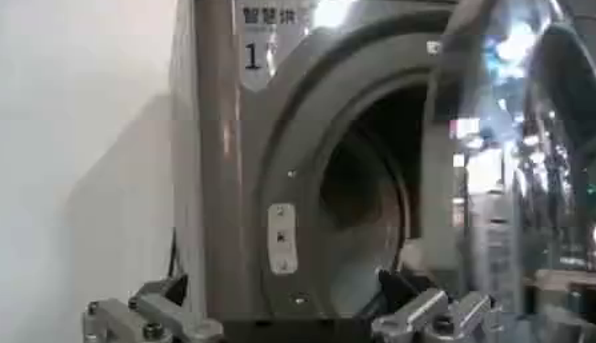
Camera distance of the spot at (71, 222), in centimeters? The depth is 116.9 centimeters.
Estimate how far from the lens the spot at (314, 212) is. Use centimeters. The camera is 55.6 centimeters from the spot at (314, 212).
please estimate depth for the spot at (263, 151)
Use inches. 20.9 inches.
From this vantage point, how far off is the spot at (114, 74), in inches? Its depth is about 48.8 inches.
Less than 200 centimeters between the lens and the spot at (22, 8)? Yes.
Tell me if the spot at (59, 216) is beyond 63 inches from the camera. No.
